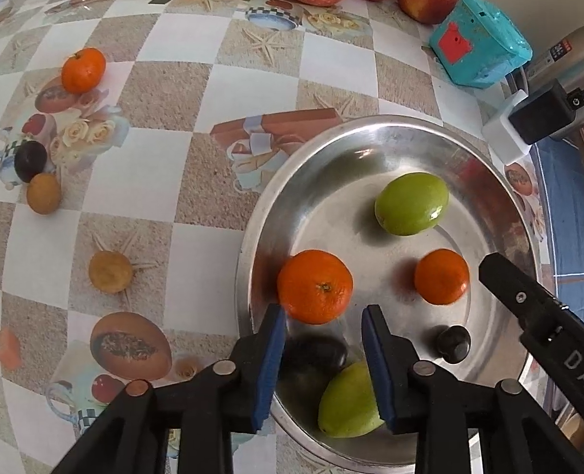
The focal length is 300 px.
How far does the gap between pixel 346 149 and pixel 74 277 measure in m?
0.182

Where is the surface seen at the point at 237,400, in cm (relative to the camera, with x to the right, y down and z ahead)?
(-1.5, 4.2, 6.8)

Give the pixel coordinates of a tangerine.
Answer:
[83, 69]

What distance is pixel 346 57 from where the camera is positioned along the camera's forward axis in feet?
0.703

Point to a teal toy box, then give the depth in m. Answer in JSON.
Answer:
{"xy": [479, 39], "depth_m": 0.186}

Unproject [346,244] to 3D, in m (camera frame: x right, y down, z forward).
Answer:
(0.034, 0.005, 0.180)

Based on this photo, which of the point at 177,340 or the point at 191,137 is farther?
the point at 191,137

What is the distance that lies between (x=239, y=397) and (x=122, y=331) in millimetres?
111

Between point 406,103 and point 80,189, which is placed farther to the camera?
point 406,103

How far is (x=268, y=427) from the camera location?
5.78 inches

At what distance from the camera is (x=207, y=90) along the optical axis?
18.2 centimetres

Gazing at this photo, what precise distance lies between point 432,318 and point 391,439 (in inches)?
3.47

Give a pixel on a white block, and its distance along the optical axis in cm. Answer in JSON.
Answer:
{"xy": [505, 133], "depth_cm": 21.6}

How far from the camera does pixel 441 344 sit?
0.557 feet

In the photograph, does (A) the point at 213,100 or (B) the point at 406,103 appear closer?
(A) the point at 213,100

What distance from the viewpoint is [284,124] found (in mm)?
189

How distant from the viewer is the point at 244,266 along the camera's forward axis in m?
0.134

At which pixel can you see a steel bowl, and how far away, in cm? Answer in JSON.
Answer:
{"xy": [499, 183], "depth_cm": 18.6}

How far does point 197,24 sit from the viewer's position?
0.191 meters

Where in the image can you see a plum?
[31,160]

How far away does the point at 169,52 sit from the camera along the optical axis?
181 millimetres

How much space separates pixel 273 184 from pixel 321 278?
0.170ft
